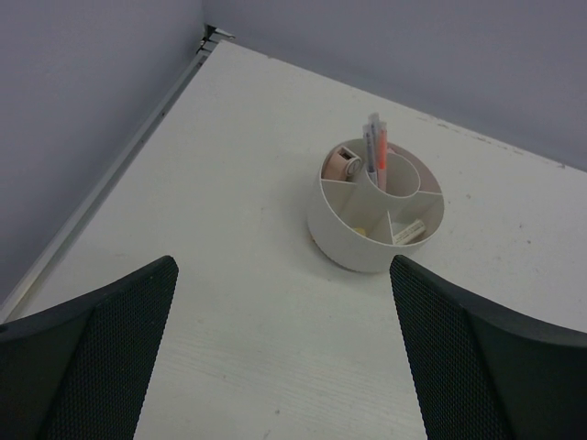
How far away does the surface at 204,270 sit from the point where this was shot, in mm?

405

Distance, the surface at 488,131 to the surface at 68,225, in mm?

691

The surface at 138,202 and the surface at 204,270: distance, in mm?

121

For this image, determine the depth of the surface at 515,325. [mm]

77

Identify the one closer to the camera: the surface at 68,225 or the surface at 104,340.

surface at 104,340

